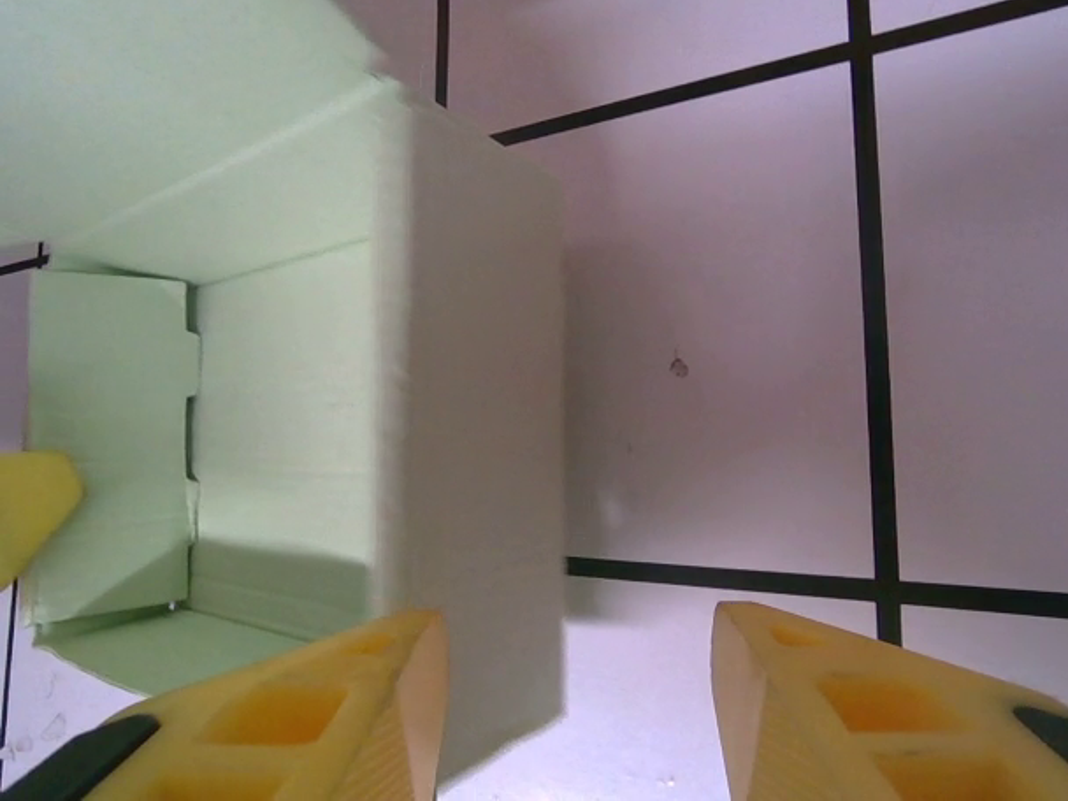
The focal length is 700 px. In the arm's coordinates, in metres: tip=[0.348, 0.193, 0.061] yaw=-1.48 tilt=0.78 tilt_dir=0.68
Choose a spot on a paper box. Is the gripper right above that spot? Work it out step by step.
Paper box: pixel (299, 299)
Where the gripper would land: (697, 596)
Error right in the image ≈ -0.103 m
Error up in the image ≈ 0.073 m
Image right, in the arm's axes = (cos(yaw), sin(yaw)) = (cos(-1.48), sin(-1.48)) = (0.091, -0.996)
Image up, in the arm's axes = (-sin(yaw), cos(yaw)) = (0.996, 0.091)
Move = error right × image right + error up × image up = -0.103 × (0.091, -0.996) + 0.073 × (0.996, 0.091) = (0.063, 0.109) m
Goal = tip + move = (0.348, 0.193) + (0.063, 0.109) = (0.411, 0.302) m
Length of the move = √(0.063² + 0.109²) = 0.126 m
Lined up (within 0.02 m)? 0.126 ≥ 0.02, so no
